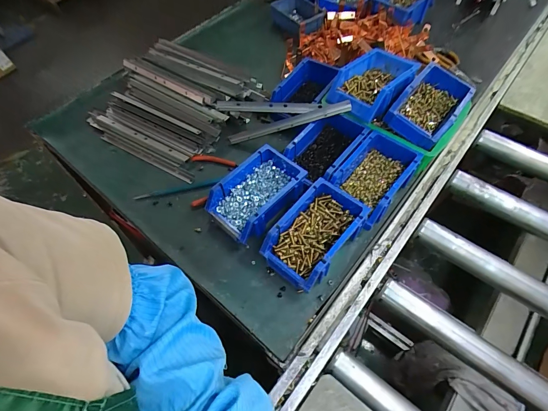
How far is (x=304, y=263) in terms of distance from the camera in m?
0.474

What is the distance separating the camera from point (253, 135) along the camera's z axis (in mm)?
632

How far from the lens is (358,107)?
56.2 centimetres

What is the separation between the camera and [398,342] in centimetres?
104.5

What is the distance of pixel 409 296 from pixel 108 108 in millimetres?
739

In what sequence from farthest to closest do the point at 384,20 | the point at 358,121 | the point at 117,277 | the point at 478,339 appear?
1. the point at 384,20
2. the point at 358,121
3. the point at 478,339
4. the point at 117,277

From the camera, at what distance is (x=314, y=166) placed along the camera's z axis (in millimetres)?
593

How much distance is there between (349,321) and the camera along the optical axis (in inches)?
18.90

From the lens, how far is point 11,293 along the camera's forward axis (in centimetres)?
16.5

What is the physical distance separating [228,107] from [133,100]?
0.242 meters

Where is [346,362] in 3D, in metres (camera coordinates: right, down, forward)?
(0.109, 0.238, 0.460)

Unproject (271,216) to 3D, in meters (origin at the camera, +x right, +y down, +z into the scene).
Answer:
(-0.004, 0.019, 0.547)

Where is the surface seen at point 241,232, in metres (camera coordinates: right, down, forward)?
(-0.054, 0.044, 0.501)

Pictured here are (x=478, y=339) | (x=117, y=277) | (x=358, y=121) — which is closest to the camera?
(x=117, y=277)

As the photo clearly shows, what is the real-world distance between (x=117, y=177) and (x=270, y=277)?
1.218 feet

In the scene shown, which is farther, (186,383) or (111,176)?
(111,176)

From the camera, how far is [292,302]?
48.1 centimetres

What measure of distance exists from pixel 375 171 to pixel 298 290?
0.259 metres

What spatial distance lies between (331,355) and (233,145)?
17.50 inches

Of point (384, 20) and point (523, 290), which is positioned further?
point (384, 20)

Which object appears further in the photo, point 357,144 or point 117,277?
point 357,144

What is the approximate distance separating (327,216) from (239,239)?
151mm

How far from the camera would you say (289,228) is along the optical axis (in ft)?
1.616
